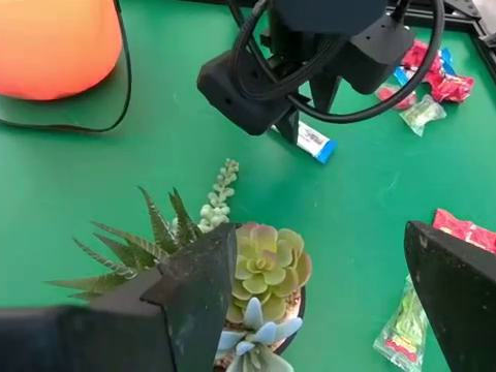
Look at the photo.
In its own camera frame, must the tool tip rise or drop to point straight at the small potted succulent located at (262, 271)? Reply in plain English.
For pointing at the small potted succulent located at (262, 271), the required shift in the wrist image is down.

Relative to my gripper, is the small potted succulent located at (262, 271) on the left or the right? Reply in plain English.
To grasp the small potted succulent located at (262, 271), the jaws have to slide left.

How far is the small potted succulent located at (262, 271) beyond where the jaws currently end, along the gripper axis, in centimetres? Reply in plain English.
The axial distance from the jaws to the small potted succulent located at (262, 271) is 8.6 cm.

